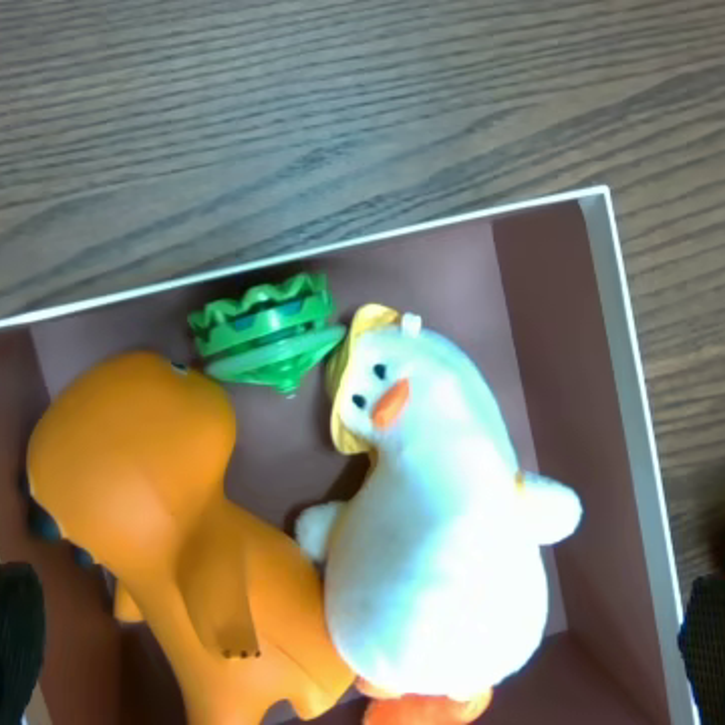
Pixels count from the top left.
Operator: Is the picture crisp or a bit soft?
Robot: A bit soft
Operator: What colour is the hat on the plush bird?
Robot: The plush bird's hat is yellow.
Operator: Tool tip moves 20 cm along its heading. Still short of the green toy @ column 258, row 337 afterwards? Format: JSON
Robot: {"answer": false}
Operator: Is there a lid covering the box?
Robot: No, the box is open at the top.
